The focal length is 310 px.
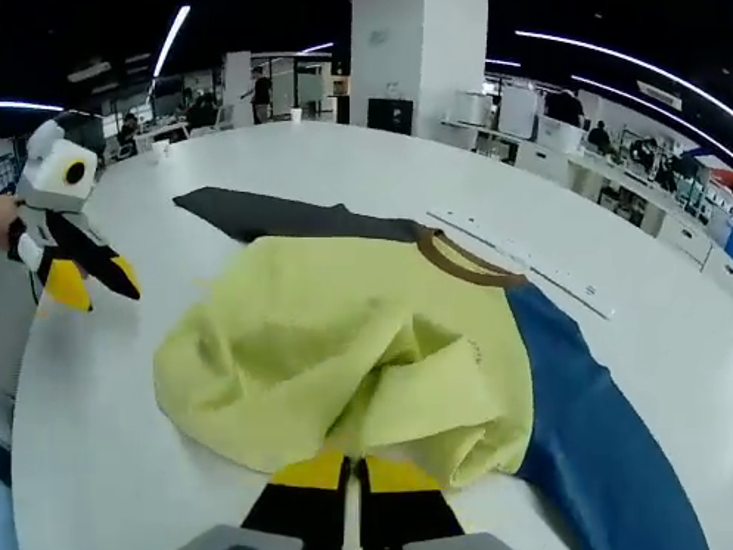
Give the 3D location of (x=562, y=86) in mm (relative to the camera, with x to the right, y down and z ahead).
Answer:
(3746, -3714, 4249)

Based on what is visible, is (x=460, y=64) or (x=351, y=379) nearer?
(x=351, y=379)

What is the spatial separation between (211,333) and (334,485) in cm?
15.2

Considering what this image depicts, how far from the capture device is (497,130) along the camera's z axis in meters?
2.100

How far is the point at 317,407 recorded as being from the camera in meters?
0.157

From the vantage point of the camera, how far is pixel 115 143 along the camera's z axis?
4.213m

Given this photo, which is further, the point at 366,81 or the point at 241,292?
the point at 366,81

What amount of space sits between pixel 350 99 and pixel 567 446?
343.4 cm

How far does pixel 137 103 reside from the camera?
4319 millimetres

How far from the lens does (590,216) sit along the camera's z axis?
595 millimetres

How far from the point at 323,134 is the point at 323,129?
22.6 centimetres

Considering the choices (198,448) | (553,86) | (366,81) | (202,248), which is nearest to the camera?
(198,448)

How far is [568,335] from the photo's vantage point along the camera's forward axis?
0.240 m

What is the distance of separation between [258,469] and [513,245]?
0.395 meters

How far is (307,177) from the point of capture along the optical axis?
0.593m

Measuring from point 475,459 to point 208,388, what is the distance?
0.547 ft

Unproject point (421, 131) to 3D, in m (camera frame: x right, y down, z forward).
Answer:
(0.491, -1.277, 2.531)

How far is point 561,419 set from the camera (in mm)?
167

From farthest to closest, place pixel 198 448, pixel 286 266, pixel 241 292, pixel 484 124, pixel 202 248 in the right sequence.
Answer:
pixel 484 124
pixel 202 248
pixel 286 266
pixel 241 292
pixel 198 448

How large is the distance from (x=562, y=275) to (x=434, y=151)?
71.1cm

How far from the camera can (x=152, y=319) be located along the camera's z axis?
23.7cm

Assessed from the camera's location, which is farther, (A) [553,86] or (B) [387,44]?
(A) [553,86]

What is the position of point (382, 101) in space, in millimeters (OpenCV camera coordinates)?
(160, -1540, 2435)
